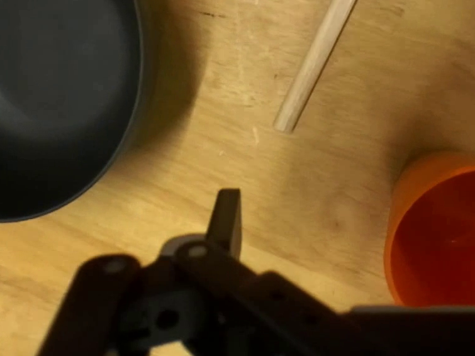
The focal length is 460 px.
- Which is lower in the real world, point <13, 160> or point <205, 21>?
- Point <205, 21> is lower.
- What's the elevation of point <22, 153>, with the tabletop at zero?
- It's 1.6 cm up.
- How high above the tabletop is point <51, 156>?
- It's 1.5 cm up.
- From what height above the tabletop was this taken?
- It's 26.6 cm up.
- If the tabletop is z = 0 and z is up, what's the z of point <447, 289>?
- Its height is 4.4 cm.
